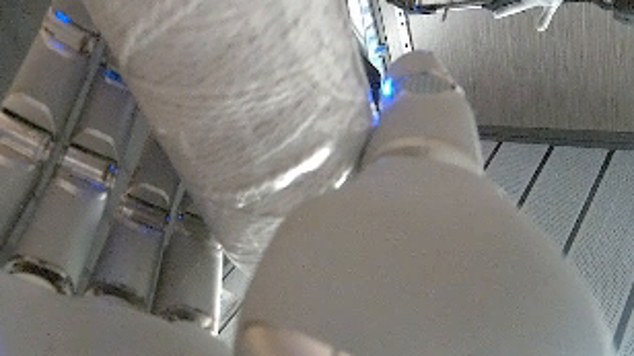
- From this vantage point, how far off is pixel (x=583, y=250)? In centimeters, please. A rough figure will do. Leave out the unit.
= 178
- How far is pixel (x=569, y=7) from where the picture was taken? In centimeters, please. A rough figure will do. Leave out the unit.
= 185
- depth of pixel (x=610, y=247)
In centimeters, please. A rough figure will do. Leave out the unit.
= 176
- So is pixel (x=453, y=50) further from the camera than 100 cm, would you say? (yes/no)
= yes
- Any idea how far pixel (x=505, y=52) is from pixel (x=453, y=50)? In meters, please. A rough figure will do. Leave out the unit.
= 0.19
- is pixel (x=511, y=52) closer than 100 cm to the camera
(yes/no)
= no
